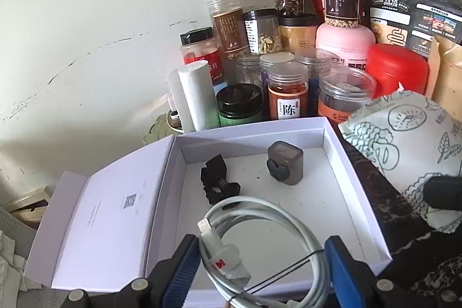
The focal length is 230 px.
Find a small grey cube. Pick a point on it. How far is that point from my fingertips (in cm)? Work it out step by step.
Where the fingertips would meet: pixel (262, 235), depth ≈ 13.1 cm
Small grey cube: pixel (285, 163), depth ≈ 28.8 cm
Forward = object depth - fingertip depth = 28.8 - 13.1 = 15.7 cm
Right of the fingertips ≈ 2.7 cm
Down from the fingertips ≈ -4.8 cm
Straight-line distance = √(forward² + right² + down²) = √(15.7² + 2.7² + (-4.8)²) = 16.6 cm
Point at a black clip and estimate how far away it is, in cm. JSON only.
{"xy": [219, 178], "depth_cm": 31.2}
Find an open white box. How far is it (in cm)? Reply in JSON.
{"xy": [358, 203], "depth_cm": 24.3}
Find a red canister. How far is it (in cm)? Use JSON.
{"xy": [398, 69], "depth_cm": 26.4}
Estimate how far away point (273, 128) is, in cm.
33.2
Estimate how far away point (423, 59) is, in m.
0.264
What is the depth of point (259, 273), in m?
0.234
